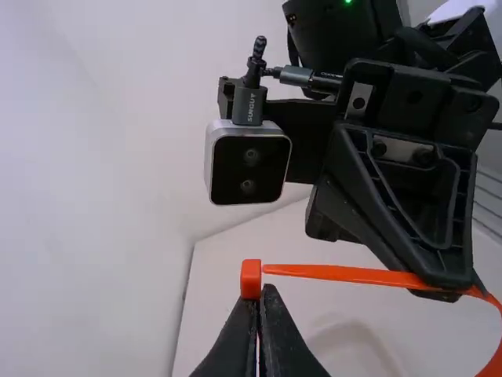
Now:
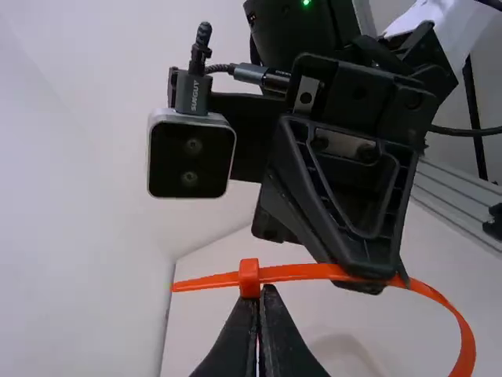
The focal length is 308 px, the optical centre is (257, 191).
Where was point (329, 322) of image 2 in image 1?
[343, 312]
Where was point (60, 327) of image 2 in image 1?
[87, 298]
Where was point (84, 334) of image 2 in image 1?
[108, 306]
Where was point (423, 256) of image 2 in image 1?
hidden
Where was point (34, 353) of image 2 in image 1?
[64, 319]
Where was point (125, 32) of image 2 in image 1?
[155, 18]
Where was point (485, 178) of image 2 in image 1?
out of view
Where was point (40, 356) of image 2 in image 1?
[69, 323]
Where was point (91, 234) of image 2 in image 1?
[116, 214]
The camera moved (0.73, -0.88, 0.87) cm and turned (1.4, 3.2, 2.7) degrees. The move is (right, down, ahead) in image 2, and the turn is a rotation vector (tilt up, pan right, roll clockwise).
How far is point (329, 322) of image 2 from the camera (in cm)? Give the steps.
Same point in image 1: (343, 312)
Lens distortion: small
Without the rotation = (343, 312) rotated by (-1.4, -3.2, -2.7) degrees = (331, 315)
Parallax in y = 315 − 322 = -7 px, too small to triangulate
Depth by eye ≈ 55.4 cm
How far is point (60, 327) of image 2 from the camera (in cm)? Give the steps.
Same point in image 1: (87, 298)
Lens distortion: small
Without the rotation = (87, 298) rotated by (-1.4, -3.2, -2.7) degrees = (68, 319)
Parallax in x = 68 − 60 = 8 px, too small to triangulate
Depth by eye ≈ 47.5 cm
